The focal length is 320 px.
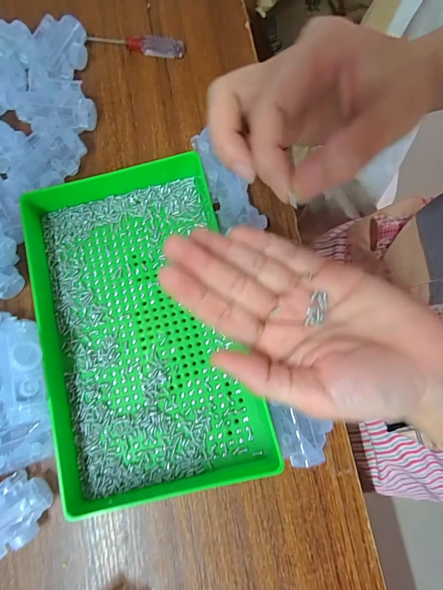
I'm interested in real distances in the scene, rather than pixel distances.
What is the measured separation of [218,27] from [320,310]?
326 mm

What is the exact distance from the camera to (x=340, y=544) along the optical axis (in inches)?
9.06

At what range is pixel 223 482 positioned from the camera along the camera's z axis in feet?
0.665

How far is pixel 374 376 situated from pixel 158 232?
7.62 inches

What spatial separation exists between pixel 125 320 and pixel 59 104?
8.01 inches

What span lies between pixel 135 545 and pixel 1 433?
0.435 ft

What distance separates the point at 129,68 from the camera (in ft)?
1.079

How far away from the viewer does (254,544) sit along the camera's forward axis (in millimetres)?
227

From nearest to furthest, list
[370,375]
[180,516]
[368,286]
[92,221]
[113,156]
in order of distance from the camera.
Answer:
[370,375], [368,286], [180,516], [92,221], [113,156]

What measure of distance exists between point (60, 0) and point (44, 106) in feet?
0.554

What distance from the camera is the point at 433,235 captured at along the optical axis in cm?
37.1

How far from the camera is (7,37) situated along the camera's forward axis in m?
0.304

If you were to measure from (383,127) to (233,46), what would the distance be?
24.9cm

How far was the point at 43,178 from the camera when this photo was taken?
277mm

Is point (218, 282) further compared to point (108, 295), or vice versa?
point (108, 295)

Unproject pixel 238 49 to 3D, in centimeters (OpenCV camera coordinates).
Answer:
(1.2, -23.8, 34.5)

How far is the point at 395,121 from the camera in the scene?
173 millimetres

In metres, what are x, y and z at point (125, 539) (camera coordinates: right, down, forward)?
(-0.074, 0.188, 0.223)

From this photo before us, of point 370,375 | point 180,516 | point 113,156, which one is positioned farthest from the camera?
point 113,156

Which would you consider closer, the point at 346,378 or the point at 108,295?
the point at 346,378

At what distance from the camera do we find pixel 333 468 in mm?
245

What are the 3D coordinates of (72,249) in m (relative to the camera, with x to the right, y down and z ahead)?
(-0.130, -0.037, 0.267)

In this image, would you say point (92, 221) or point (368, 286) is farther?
point (92, 221)
